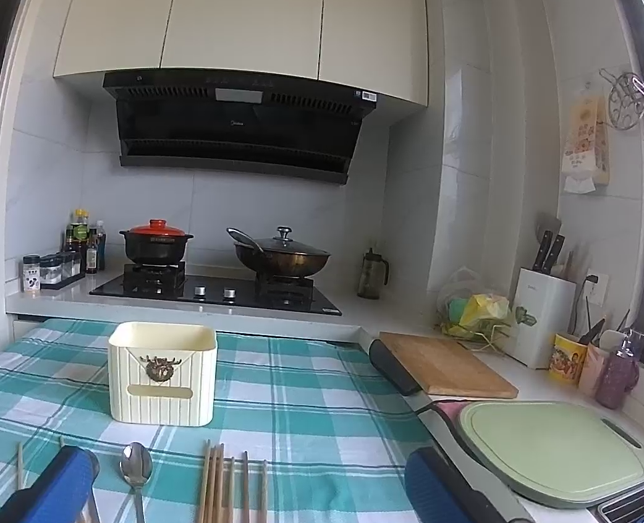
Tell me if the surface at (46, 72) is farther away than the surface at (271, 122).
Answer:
No
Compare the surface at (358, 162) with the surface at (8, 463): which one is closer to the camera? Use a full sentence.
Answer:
Looking at the surface at (358, 162) and the surface at (8, 463), the camera sits closer to the surface at (8, 463).
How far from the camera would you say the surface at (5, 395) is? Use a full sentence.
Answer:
From the look of it, the surface at (5, 395) is 0.435 metres from the camera.
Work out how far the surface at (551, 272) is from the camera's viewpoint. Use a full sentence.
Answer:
Relative to the camera, the surface at (551, 272) sits at a depth of 0.914 metres.
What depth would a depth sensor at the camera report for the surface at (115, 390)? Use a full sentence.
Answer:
The distance between the camera and the surface at (115, 390) comes out to 0.460 metres.
